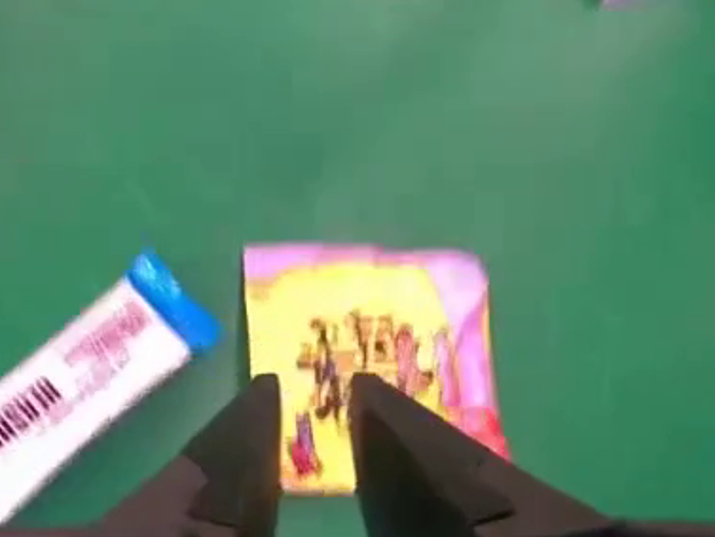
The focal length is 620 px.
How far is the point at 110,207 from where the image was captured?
0.641 feet

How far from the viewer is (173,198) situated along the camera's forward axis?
20.3cm

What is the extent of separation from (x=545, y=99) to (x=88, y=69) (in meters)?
0.180

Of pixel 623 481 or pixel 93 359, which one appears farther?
pixel 623 481

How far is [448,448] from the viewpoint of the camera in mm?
77

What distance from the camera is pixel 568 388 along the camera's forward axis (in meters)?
0.223

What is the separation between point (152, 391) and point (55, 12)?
145mm

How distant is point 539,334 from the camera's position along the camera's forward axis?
0.227m

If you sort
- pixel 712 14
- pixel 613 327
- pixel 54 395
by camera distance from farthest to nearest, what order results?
1. pixel 712 14
2. pixel 613 327
3. pixel 54 395

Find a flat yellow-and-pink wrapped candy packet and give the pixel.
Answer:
(372, 361)

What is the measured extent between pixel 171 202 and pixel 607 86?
19.1 centimetres

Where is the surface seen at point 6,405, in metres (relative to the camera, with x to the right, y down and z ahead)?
(-0.098, 0.038, 0.158)

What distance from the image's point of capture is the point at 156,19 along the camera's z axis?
0.743 ft

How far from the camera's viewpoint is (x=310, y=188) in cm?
22.1

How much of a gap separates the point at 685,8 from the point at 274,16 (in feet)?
0.641

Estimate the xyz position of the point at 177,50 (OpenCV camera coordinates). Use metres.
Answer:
(-0.067, -0.081, 0.224)

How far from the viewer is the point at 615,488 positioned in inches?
8.47

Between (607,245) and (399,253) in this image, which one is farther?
(607,245)
